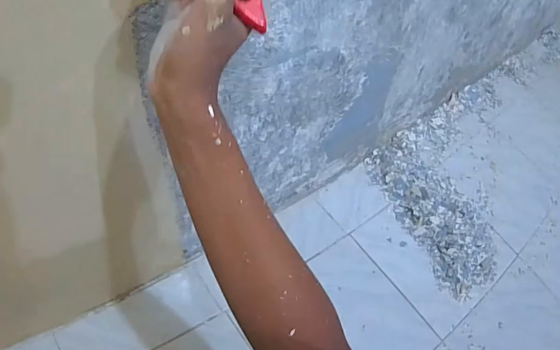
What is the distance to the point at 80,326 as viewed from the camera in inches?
26.66

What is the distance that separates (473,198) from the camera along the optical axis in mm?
937

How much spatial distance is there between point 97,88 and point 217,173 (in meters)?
0.19

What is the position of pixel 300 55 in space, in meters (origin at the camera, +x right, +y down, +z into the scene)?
(0.032, -0.168, 0.582)

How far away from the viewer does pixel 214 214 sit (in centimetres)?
31.5

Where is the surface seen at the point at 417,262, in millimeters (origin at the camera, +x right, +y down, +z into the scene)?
(287, 179, 829)

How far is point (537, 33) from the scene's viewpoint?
1439mm

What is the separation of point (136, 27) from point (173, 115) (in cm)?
15.1

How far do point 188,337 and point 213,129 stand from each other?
0.53m

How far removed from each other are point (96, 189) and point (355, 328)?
1.678ft

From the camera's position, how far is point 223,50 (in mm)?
278

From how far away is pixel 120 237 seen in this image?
603mm

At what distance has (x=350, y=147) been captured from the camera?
0.89 m

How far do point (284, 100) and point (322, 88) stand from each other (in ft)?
0.26

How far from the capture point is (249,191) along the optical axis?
0.31 metres

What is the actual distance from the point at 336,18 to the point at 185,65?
368 millimetres

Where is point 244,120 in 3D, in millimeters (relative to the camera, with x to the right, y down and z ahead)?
(-51, -77, 599)

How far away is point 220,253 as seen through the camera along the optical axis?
1.068ft
